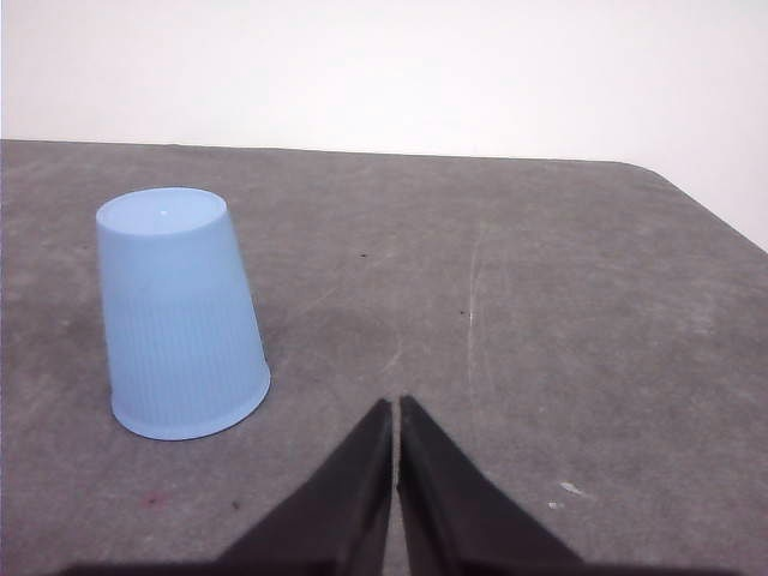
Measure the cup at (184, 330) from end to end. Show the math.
Physical size ≈ 12.6 cm
Edges: (171, 188), (195, 437)
Size in pixels = √((195 − 171)² + (437 − 188)²) = 250 px
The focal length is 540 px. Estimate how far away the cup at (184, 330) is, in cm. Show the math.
Distance = focal length × physical size / size in pixels = 540 × 12.6 / 250 = 27.2 cm
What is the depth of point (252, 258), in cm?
44.2
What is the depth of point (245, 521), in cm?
23.8
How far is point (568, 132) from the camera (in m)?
0.706
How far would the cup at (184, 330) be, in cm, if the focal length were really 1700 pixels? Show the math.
Distance = focal length × physical size / size in pixels = 1700 × 12.6 / 250 = 85.7 cm
